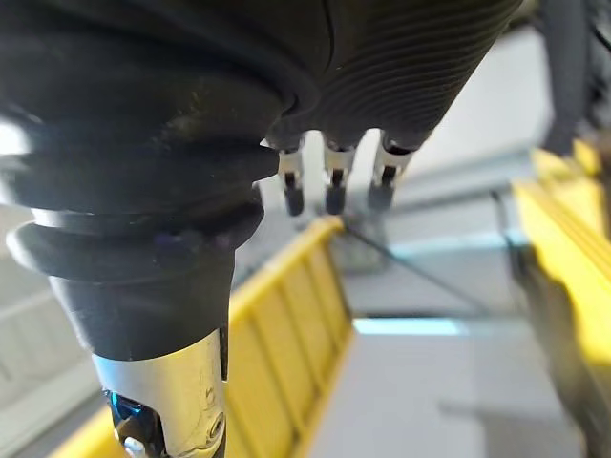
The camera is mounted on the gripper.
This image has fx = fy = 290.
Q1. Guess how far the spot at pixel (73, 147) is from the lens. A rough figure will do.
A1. About 4 cm.

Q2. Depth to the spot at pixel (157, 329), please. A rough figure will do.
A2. About 7 cm.

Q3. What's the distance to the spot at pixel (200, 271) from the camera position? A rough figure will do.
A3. About 6 cm.

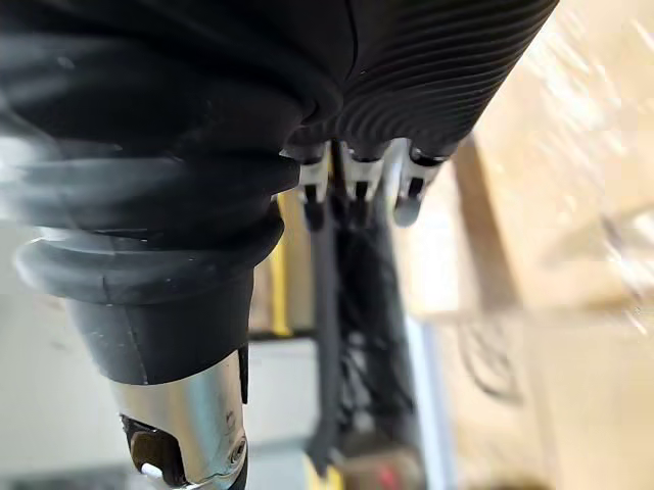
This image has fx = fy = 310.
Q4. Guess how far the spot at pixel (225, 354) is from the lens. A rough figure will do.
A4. About 7 cm.

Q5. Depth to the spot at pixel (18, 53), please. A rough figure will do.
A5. About 3 cm.

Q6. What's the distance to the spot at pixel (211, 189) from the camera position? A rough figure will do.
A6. About 5 cm.

